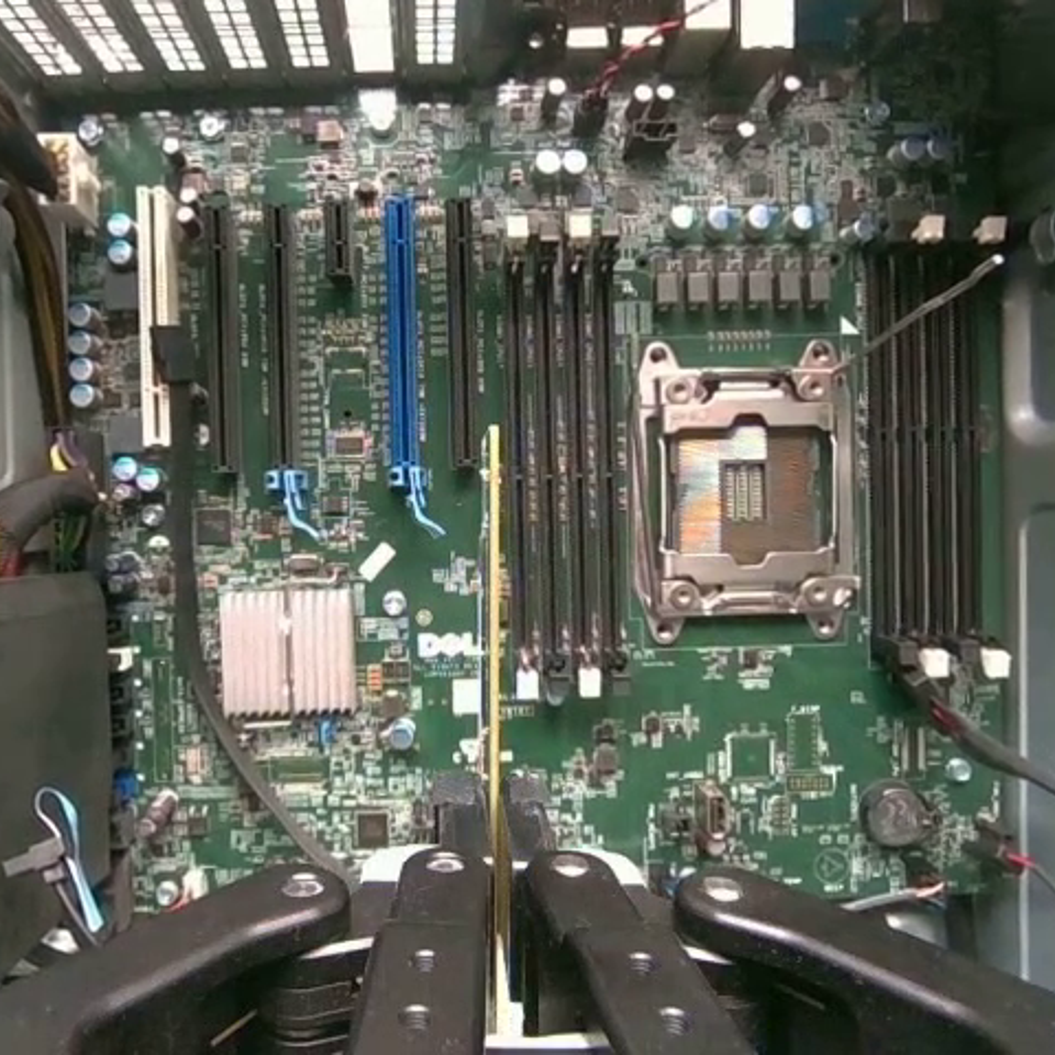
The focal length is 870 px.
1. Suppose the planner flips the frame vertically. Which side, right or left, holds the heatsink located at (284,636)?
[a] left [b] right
[a] left
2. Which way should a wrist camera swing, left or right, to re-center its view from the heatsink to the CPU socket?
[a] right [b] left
[a] right
